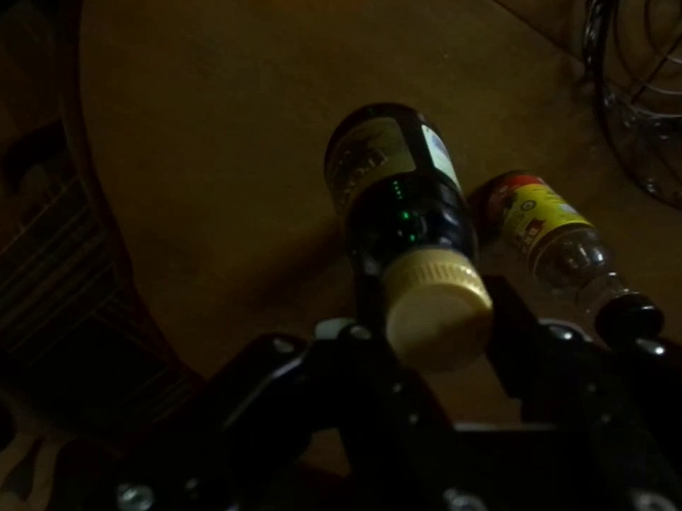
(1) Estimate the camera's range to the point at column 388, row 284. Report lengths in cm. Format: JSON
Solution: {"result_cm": 15.5}
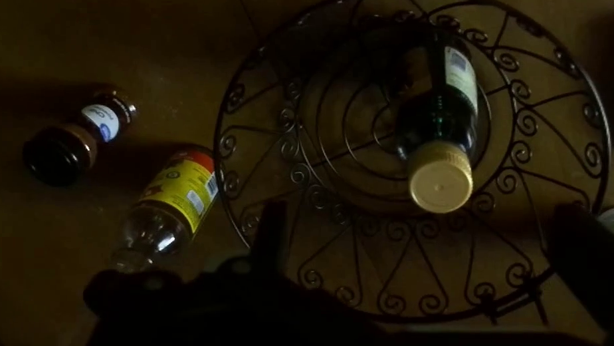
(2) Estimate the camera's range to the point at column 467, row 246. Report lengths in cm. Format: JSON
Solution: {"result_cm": 48.3}
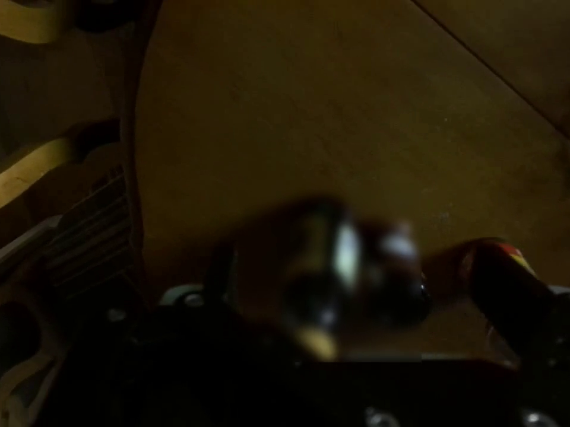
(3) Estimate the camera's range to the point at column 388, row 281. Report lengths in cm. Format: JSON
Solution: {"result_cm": 34.9}
